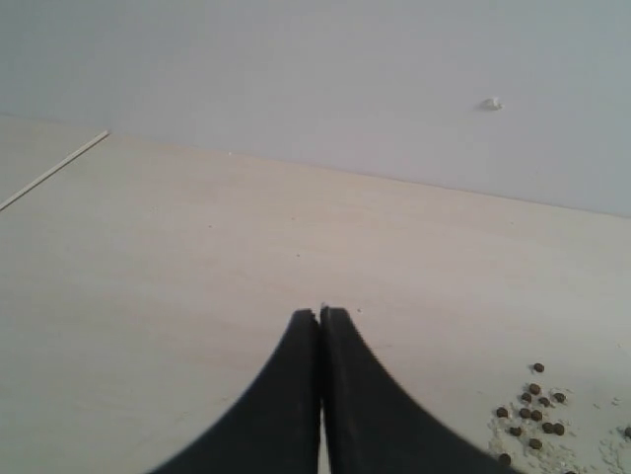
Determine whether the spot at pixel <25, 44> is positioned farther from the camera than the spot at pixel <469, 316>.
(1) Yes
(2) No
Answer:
1
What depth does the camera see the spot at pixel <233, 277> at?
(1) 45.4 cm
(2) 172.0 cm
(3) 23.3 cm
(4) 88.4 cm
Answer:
1
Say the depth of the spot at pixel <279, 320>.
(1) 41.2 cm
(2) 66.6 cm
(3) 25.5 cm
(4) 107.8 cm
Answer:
1
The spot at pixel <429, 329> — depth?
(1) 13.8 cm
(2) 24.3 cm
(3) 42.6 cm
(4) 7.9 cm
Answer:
3
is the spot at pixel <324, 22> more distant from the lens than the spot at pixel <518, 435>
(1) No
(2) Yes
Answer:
2
